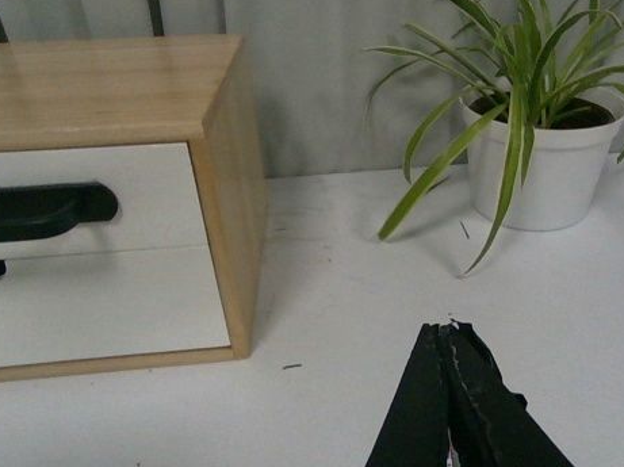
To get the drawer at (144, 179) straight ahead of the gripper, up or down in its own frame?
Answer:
Down.
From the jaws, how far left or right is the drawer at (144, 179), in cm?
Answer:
15.8 centimeters to the left.
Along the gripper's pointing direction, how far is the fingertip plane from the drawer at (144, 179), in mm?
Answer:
239 millimeters.
